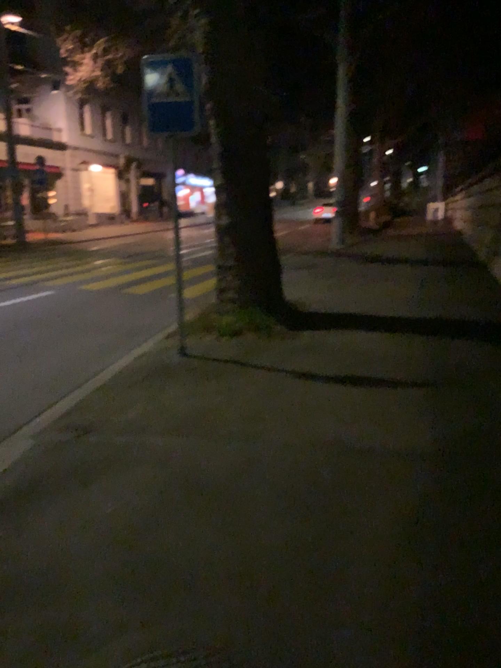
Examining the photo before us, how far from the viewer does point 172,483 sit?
329 centimetres

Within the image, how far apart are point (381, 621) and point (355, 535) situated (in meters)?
0.57

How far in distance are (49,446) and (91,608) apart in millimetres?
1832

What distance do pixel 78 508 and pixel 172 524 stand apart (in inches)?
22.3

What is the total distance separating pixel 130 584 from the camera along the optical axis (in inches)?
95.0

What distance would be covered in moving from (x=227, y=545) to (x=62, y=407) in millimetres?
2529

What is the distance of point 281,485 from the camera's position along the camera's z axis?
320cm

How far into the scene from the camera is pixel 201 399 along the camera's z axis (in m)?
4.73

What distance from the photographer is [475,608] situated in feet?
7.17

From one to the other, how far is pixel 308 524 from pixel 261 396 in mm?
1994

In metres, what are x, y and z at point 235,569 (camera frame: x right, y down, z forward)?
(-0.06, 1.07, 2.49)

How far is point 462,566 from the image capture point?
243 centimetres

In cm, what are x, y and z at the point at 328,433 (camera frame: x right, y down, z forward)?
(55, 74, 392)

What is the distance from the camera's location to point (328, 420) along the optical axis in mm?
4164

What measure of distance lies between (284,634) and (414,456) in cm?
168

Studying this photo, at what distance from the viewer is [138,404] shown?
467 cm

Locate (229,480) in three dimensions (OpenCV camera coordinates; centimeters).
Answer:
(-12, 90, 329)

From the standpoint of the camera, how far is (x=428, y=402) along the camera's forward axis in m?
4.38
